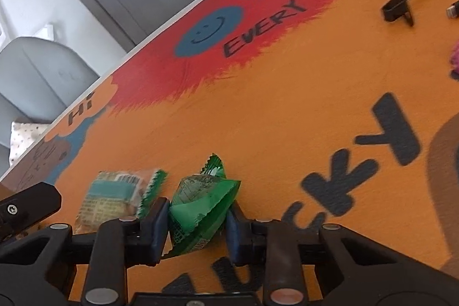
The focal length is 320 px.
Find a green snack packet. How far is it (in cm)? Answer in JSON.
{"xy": [201, 210], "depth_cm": 11.9}
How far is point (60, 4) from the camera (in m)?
1.60
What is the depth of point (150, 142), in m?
0.28
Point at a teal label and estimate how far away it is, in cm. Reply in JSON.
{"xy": [112, 200], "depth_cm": 21.5}
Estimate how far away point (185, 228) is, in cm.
11.8
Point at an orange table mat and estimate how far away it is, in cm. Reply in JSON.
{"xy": [292, 113], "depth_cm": 19.9}
